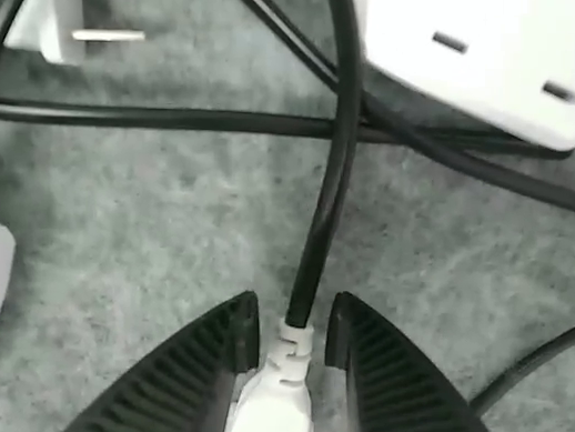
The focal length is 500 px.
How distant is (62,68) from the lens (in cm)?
11.3

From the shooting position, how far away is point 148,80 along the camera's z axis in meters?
0.113

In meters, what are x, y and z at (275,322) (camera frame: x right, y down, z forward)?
(-0.003, 0.029, 0.134)

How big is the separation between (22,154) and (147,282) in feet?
0.139

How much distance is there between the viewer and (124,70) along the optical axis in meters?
0.113

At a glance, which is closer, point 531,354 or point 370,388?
point 370,388

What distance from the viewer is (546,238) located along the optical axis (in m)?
0.127

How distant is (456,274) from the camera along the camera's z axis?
5.12 inches

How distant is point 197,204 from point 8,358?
70 mm

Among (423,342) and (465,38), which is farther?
(423,342)

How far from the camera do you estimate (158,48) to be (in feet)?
0.365

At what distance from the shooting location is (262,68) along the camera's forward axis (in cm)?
11.3

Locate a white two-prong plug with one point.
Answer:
[270, 415]

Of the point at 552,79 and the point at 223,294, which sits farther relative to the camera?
the point at 223,294

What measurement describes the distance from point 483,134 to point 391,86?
2.4cm

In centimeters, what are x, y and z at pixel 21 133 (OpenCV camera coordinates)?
(-6.2, -1.9, 11.8)

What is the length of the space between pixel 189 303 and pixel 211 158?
40mm

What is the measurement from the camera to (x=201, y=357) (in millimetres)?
104
